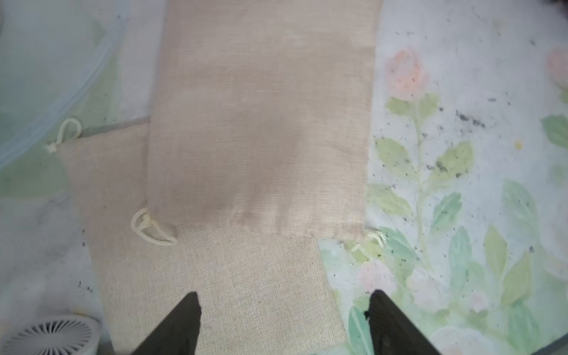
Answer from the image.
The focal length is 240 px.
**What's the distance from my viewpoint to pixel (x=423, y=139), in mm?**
I'd estimate 230mm.

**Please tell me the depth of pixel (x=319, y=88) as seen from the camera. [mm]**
229mm from the camera.

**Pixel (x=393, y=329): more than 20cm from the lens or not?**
nope

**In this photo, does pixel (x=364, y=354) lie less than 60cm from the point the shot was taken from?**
yep

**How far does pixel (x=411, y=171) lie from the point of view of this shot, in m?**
Around 0.230m.

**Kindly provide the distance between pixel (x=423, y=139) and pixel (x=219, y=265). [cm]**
Straight line: 22.8cm.

